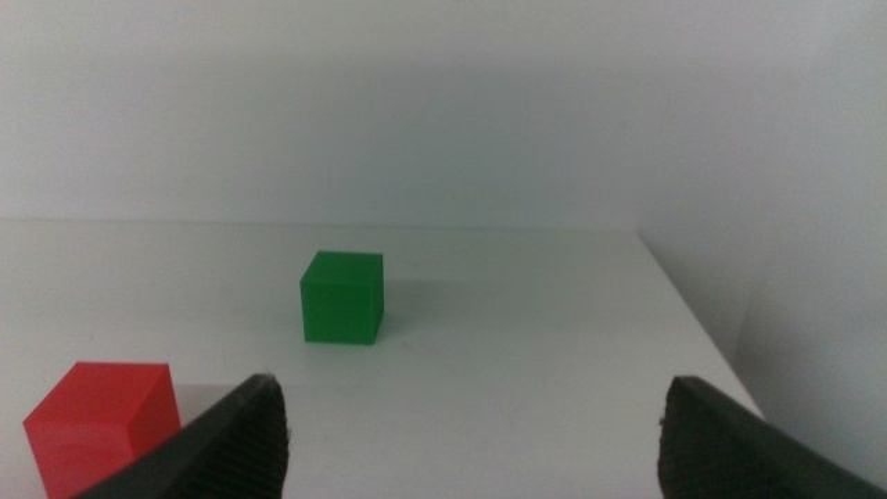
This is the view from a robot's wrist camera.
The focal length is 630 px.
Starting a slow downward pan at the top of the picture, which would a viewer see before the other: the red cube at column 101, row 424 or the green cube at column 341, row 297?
the green cube
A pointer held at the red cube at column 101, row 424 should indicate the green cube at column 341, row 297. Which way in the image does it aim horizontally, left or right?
right
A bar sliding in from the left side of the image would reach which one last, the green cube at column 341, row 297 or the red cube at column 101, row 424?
the green cube
